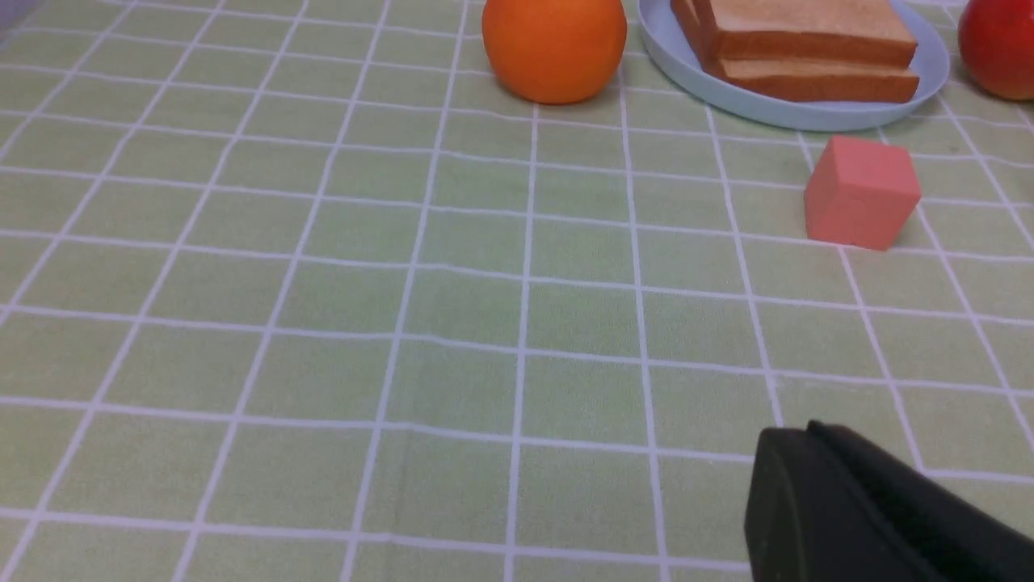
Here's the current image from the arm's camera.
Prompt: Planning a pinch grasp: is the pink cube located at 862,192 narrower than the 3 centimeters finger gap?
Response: no

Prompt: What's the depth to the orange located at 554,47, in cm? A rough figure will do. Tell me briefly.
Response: Roughly 36 centimeters from the viewpoint.

